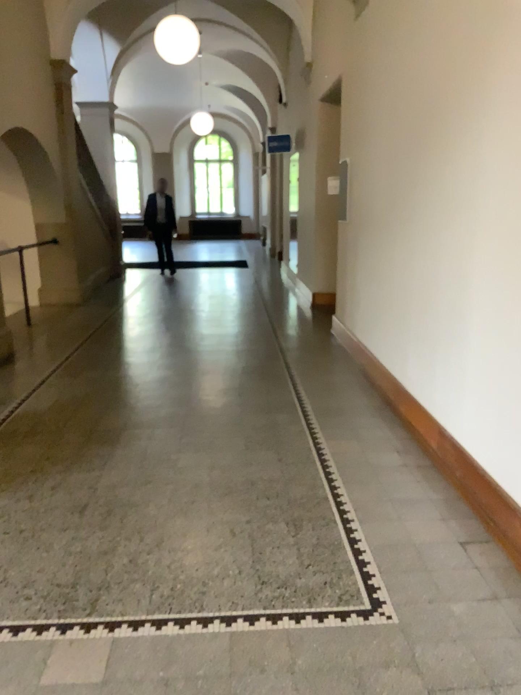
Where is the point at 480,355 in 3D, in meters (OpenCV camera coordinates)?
(1.00, 0.07, 2.65)

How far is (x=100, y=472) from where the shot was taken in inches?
126

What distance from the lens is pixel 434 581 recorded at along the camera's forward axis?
89.0 inches

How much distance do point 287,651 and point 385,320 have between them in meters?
2.69

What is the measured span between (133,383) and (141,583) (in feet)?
8.66

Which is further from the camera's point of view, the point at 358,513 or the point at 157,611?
the point at 358,513

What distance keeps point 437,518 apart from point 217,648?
1.24 meters

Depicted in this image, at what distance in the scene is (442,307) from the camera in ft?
10.0

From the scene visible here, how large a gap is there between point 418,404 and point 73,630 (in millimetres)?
2302

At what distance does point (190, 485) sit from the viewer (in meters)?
3.04

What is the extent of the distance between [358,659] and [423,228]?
2.29m

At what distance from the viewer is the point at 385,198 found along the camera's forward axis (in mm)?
4137

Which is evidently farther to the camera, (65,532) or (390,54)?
(390,54)

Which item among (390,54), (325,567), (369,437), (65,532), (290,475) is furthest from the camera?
(390,54)

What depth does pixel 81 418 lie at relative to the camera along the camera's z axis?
13.1 feet

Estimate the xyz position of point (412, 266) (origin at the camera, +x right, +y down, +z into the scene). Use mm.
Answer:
(926, -446, 3533)

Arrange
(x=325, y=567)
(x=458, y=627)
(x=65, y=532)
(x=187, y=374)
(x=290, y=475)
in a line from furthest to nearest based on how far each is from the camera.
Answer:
(x=187, y=374) → (x=290, y=475) → (x=65, y=532) → (x=325, y=567) → (x=458, y=627)

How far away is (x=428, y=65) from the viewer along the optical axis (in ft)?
10.5

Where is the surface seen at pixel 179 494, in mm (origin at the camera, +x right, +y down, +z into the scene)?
(-406, 780, 2957)

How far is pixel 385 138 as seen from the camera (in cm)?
409

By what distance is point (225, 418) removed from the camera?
399cm

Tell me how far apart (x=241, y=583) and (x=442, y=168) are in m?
2.24
